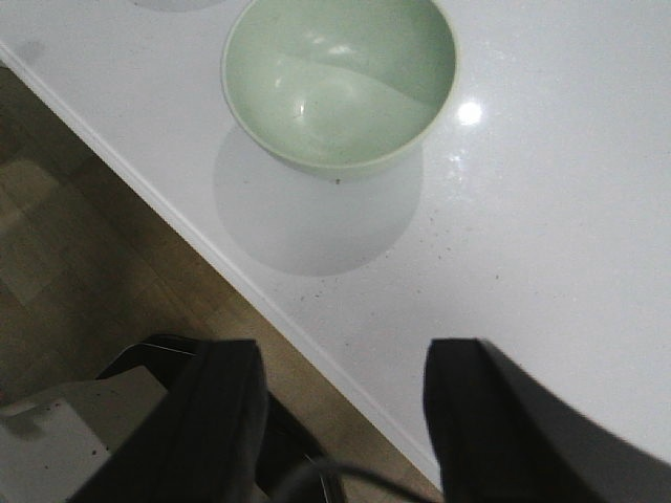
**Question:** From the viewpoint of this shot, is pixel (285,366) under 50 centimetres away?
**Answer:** No

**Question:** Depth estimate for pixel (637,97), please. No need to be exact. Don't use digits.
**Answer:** Thirty-four centimetres

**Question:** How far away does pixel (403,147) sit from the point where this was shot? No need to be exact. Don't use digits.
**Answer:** Twenty-six centimetres

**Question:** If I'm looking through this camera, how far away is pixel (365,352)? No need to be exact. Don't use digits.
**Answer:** Thirty centimetres

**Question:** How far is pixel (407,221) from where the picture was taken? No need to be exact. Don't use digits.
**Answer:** Thirty-two centimetres

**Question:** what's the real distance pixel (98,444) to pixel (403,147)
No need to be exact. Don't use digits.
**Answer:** Fifty-nine centimetres

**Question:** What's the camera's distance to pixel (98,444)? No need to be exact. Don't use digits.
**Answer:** Sixty-four centimetres

